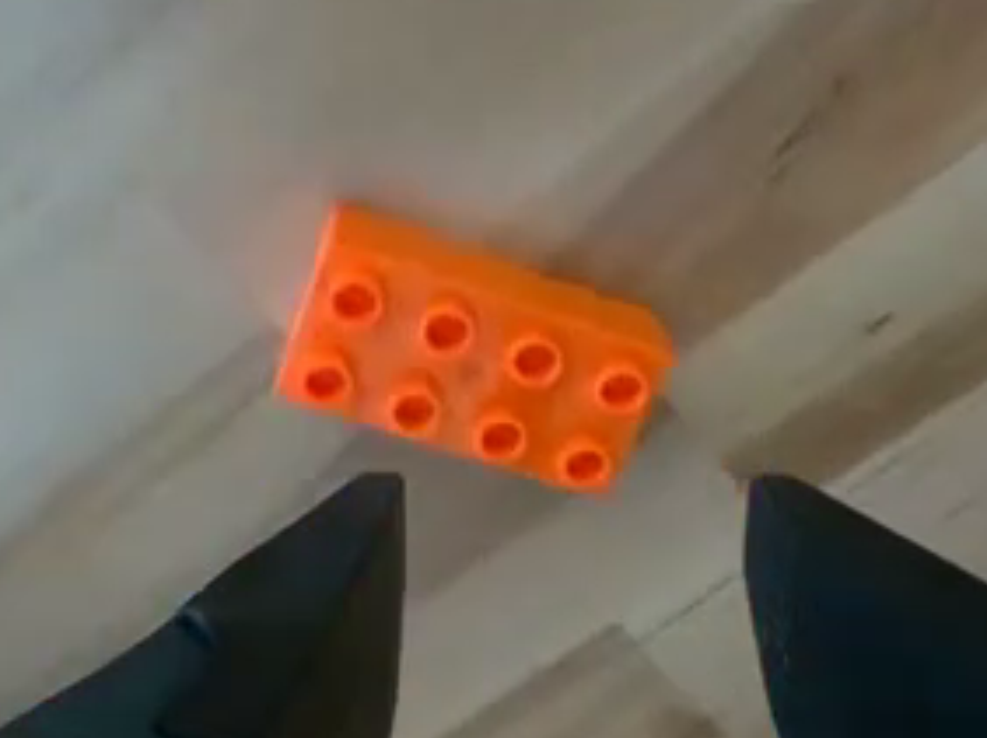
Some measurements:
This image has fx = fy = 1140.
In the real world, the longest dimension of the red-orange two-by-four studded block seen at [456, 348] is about 2.4 inches.
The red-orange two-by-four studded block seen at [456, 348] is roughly 1.3 inches across.
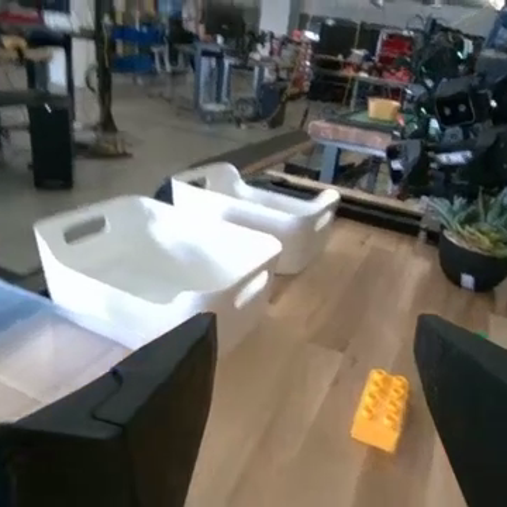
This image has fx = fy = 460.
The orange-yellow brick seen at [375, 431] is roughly 1.3 inches across.
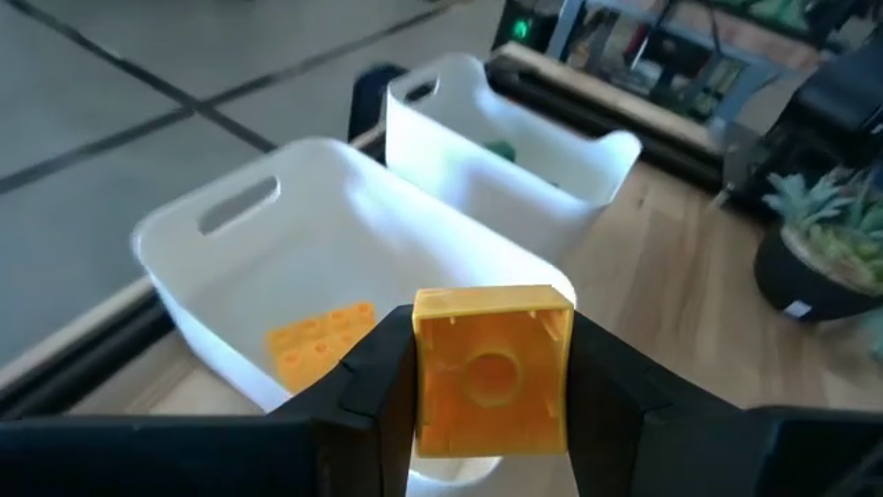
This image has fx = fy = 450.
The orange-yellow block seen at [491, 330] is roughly 1.1 inches across.
